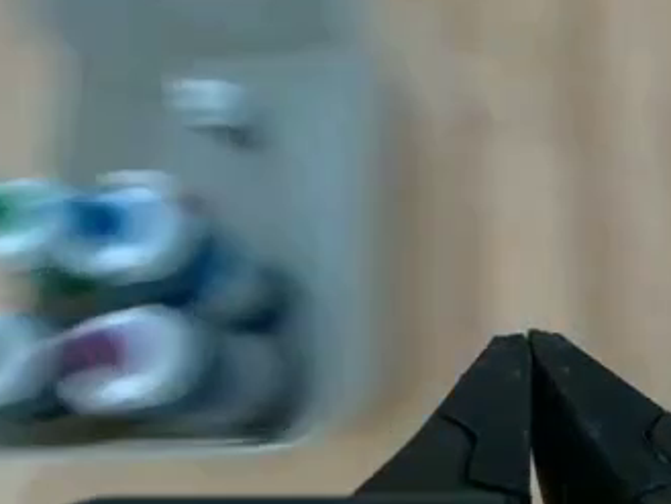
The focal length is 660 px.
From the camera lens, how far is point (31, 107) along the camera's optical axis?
0.375 m

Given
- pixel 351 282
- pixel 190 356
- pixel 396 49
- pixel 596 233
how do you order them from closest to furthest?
pixel 190 356, pixel 596 233, pixel 351 282, pixel 396 49

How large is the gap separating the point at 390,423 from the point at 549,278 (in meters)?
0.089

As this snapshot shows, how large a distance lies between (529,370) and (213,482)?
0.229 metres

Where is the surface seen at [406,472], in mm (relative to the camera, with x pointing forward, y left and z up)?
(63, -7, -21)

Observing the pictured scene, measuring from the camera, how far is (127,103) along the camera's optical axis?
13.60 inches

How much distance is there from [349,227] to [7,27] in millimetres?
236

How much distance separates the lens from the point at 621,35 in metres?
0.286

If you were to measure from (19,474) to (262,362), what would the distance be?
127 millimetres

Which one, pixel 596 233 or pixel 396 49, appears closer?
pixel 596 233

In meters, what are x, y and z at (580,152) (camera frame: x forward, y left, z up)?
(0.277, -0.108, 0.044)

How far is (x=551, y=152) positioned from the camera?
0.281 meters

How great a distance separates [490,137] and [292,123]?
95mm

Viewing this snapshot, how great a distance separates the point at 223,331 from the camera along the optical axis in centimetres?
24.8

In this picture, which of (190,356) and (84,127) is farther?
(84,127)

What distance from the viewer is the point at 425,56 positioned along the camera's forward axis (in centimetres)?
31.4

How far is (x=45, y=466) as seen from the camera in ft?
1.030

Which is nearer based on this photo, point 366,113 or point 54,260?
point 54,260

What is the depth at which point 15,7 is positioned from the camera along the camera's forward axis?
0.399 m

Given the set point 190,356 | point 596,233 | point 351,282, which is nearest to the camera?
point 190,356

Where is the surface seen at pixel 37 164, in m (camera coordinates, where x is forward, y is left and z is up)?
(0.362, 0.146, 0.045)

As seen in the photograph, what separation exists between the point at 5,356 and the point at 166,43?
168 mm

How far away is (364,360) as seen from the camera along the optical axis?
281 millimetres
